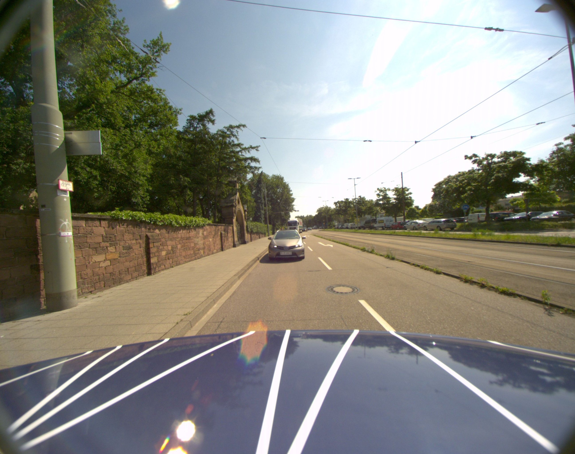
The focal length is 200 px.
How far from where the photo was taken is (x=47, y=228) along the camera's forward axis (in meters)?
4.18

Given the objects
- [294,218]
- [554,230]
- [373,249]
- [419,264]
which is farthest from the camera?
[294,218]

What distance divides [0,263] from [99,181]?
7797mm

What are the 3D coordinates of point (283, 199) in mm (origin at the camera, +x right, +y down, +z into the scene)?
(-1367, -8096, 55567)

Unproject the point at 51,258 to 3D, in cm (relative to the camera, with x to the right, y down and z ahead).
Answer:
(-491, 60, 418)

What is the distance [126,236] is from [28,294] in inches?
115

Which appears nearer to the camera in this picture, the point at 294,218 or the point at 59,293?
the point at 59,293

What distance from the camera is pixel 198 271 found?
8008 mm

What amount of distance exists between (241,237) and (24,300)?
57.6ft

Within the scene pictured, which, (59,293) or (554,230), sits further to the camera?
(554,230)

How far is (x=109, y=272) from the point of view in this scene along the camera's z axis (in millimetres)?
5446

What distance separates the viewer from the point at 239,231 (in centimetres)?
2078

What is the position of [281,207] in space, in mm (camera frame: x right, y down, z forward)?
(-2151, -6628, 61540)

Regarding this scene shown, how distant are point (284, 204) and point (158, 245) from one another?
48.6m

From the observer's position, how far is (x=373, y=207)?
171 ft

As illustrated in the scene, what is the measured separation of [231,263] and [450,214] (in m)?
80.8

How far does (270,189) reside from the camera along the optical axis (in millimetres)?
56577

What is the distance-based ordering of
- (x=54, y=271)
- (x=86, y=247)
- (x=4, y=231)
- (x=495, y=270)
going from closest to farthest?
(x=4, y=231) < (x=54, y=271) < (x=86, y=247) < (x=495, y=270)

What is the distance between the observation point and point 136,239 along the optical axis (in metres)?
6.44

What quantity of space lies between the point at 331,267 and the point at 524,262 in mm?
6537

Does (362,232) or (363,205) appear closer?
(362,232)

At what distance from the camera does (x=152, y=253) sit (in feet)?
23.7

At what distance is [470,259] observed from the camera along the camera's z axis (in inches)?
317
